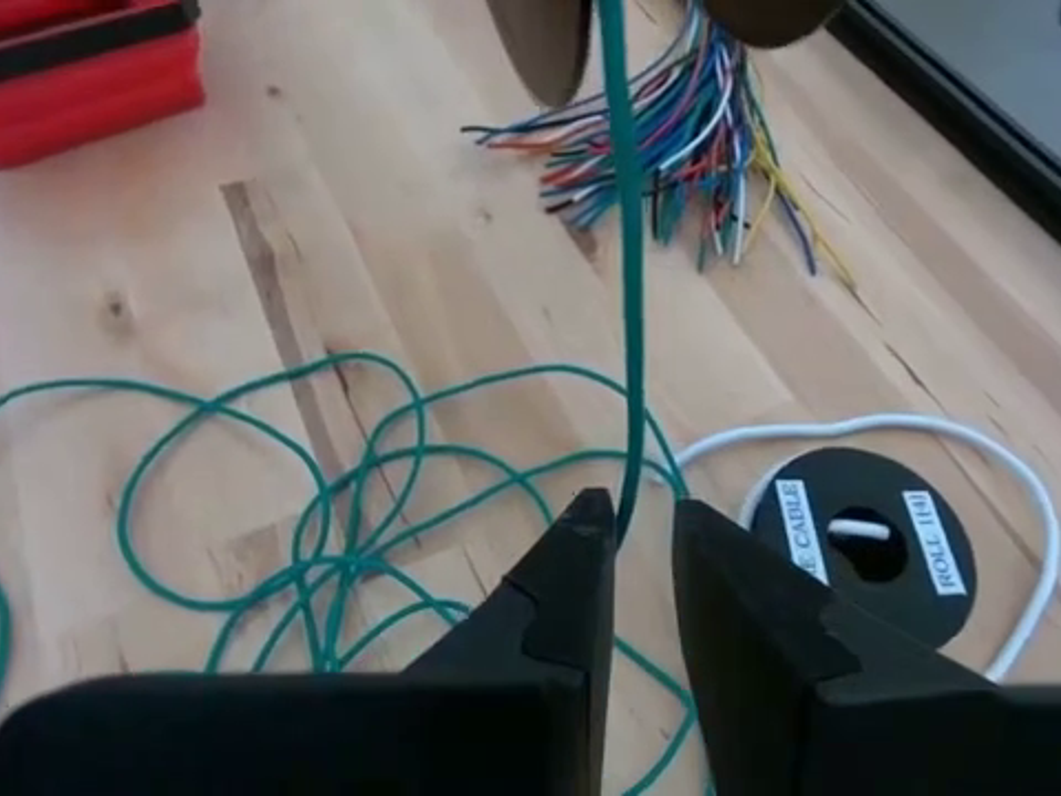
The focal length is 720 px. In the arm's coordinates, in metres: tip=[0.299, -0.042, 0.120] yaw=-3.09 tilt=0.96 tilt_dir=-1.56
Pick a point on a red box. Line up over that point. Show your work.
Red box: pixel (40, 74)
Spot straight below the gripper: (588, 704)
Gap right in the image ≈ -0.222 m
Gap up in the image ≈ 0.219 m
Image right, in the arm's axes = (cos(yaw), sin(yaw)) = (cos(-3.09), sin(-3.09)) = (-0.999, -0.052)
Image up, in the arm's axes = (-sin(yaw), cos(yaw)) = (0.052, -0.999)
Move = gap right · image right + gap up · image up = -0.222 · (-0.999, -0.052) + 0.219 · (0.052, -0.999) = (0.233, -0.207) m
Goal = tip + move = (0.299, -0.042) + (0.233, -0.207) = (0.532, -0.249) m
Distance to move = √(0.233² + (-0.207)²) = 0.312 m
Already lined up (within 0.02 m)? 0.312 ≥ 0.02, so no
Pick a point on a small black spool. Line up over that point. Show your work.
Small black spool: pixel (907, 575)
Spot straight below the gripper: (588, 704)
Gap right in the image ≈ 0.093 m
Gap up in the image ≈ 0.031 m
Image right, in the arm's axes = (cos(yaw), sin(yaw)) = (cos(-3.09), sin(-3.09)) = (-0.999, -0.052)
Image up, in the arm's axes = (-sin(yaw), cos(yaw)) = (0.052, -0.999)
Move = gap right · image right + gap up · image up = 0.093 · (-0.999, -0.052) + 0.031 · (0.052, -0.999) = (-0.091, -0.036) m
Goal = tip + move = (0.299, -0.042) + (-0.091, -0.036) = (0.208, -0.078) m
Distance to move = √((-0.091)² + (-0.036)²) = 0.098 m
Already lined up (within 0.02 m)? 0.098 ≥ 0.02, so no
